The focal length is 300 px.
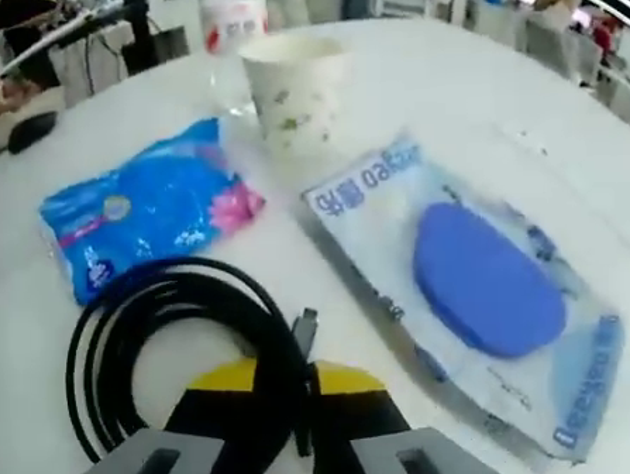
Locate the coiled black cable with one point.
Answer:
[181, 322]

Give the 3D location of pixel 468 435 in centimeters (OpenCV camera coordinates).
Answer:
(7.1, 8.8, 9.9)

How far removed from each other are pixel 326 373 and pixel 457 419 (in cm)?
7.1

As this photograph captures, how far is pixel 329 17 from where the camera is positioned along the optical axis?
3449 mm

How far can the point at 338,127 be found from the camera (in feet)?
0.79

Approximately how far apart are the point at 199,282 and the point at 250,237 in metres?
0.04

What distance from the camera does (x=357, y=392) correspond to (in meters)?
0.08

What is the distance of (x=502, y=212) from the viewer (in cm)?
17.7

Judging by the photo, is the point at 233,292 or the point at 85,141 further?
the point at 85,141

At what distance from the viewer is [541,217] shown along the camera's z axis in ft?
0.59

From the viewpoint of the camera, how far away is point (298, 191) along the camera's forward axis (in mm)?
192

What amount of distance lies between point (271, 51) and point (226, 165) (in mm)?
90

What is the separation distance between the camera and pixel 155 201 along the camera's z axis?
15.5 centimetres

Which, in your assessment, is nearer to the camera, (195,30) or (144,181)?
(144,181)

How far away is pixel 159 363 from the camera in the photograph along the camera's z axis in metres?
0.12

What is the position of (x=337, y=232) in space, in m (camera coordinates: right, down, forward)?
(0.012, -0.003, 0.155)

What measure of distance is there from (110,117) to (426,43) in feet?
1.83
